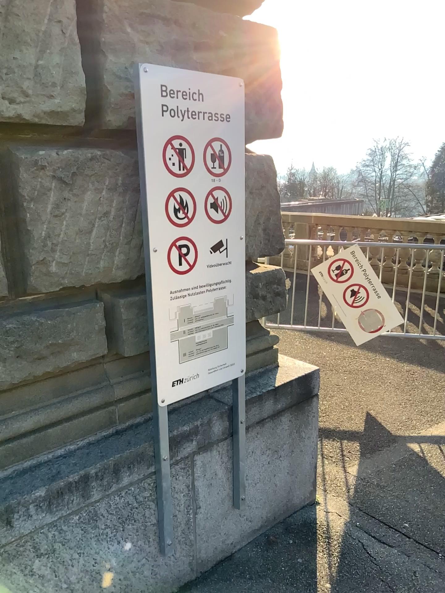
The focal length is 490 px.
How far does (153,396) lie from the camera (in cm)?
171

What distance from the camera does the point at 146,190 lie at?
4.97 ft

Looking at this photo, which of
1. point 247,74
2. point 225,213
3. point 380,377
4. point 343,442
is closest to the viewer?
point 225,213

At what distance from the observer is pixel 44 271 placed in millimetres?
1551

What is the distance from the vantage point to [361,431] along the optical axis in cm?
328

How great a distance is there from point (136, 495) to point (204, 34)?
169 cm

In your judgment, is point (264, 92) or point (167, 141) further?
point (264, 92)

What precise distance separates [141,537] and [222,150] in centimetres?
143

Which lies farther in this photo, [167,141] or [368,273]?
[368,273]

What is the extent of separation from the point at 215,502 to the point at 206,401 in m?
0.45

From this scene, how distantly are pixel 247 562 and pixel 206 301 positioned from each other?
3.88 feet

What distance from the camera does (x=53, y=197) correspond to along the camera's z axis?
1.53 m

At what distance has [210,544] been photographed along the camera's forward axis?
80.7 inches

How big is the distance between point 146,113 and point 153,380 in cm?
86

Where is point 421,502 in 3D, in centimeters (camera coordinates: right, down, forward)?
(103, 110, 254)

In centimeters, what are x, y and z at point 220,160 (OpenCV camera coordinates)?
(0, -45, 171)

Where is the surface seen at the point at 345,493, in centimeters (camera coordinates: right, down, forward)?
(65, 107, 259)

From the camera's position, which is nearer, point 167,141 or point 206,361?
point 167,141

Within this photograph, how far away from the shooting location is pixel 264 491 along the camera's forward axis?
2.24 m

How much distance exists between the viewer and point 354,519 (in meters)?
2.39

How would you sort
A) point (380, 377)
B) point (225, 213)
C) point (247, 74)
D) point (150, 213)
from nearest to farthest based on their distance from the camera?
point (150, 213), point (225, 213), point (247, 74), point (380, 377)

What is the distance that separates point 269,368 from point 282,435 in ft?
1.01

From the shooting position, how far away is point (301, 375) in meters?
2.33
